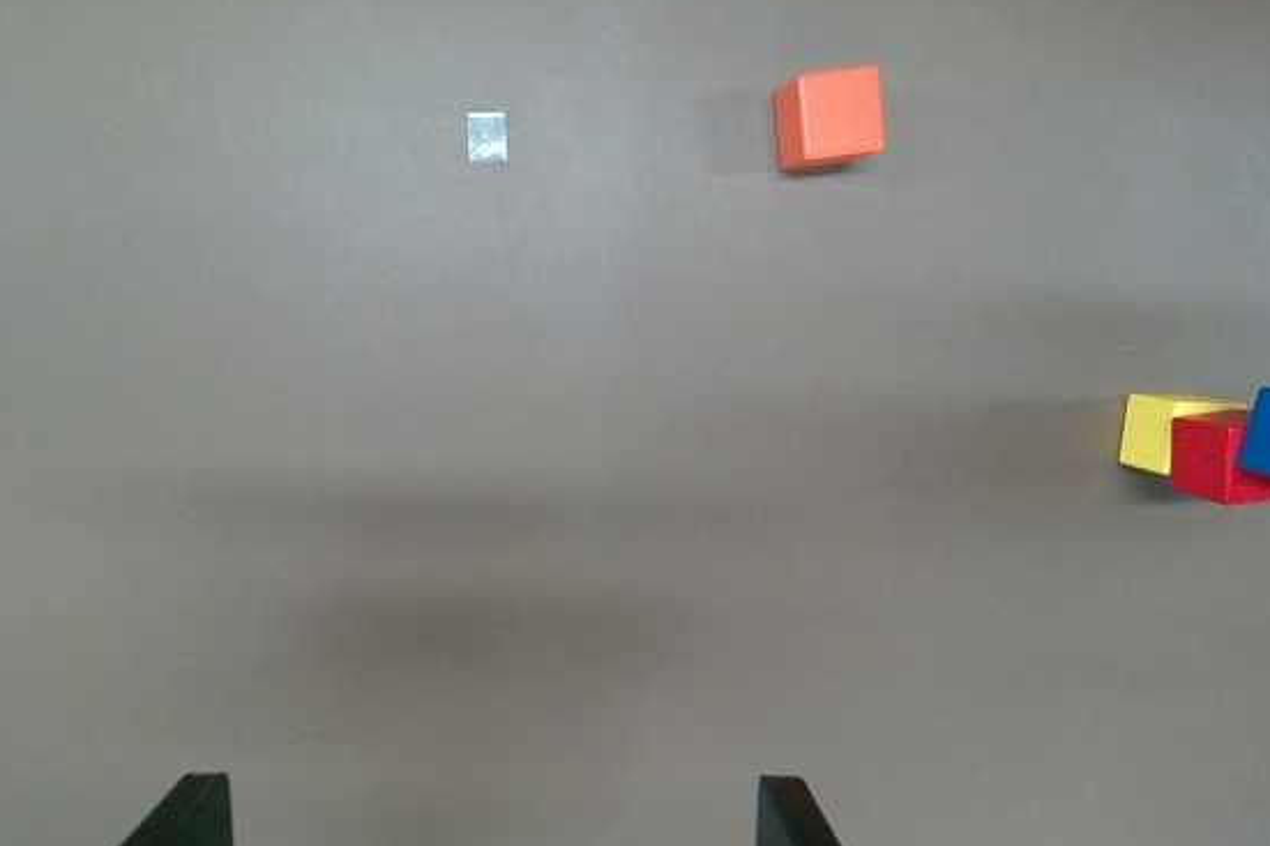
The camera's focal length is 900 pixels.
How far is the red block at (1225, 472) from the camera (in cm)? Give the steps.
True size ≈ 5.6 cm
Opposite edges: (1219, 414), (1229, 506)
Size in the image = √((1229 - 1219)² + (506 - 414)²) = 93 px
Distance from the camera = focal length × true size / size in the image = 900 × 5.6 / 93 = 54.2 cm
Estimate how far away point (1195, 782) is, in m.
0.68
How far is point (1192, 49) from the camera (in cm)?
57.8
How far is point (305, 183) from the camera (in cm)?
55.9
